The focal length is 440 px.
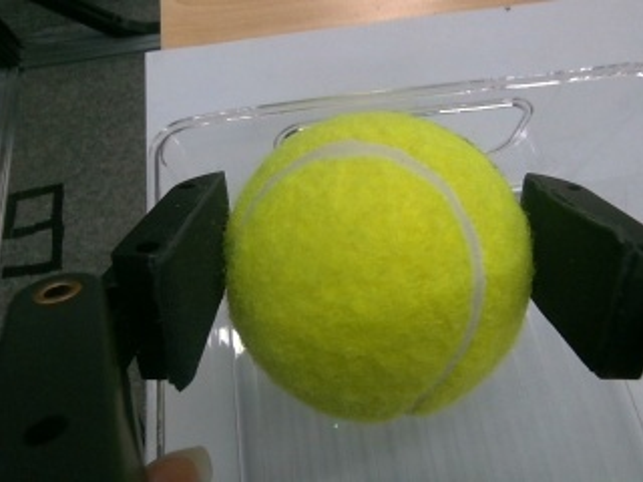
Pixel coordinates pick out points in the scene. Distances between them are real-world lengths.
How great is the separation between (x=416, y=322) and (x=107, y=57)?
127.9cm

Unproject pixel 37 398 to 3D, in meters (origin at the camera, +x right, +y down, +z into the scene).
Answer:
(-0.035, 0.020, 0.055)

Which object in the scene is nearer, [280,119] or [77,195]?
[280,119]

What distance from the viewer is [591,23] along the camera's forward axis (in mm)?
232

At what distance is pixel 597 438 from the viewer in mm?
154

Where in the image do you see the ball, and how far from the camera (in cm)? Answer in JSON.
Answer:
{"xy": [376, 268], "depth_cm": 7.9}

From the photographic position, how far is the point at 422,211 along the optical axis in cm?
8.1

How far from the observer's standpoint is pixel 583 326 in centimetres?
8.3

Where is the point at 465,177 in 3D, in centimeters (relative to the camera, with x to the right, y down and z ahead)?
(2.9, -1.3, 8.6)

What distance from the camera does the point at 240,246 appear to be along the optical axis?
0.095 m

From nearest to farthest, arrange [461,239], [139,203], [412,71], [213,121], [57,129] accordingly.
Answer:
1. [461,239]
2. [213,121]
3. [412,71]
4. [139,203]
5. [57,129]

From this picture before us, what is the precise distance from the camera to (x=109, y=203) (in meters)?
0.970

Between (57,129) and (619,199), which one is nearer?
(619,199)

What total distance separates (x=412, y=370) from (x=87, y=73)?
126.4 centimetres

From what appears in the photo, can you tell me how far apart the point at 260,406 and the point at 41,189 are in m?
1.033

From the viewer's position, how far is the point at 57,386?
0.057 meters

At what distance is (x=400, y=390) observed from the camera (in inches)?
3.41
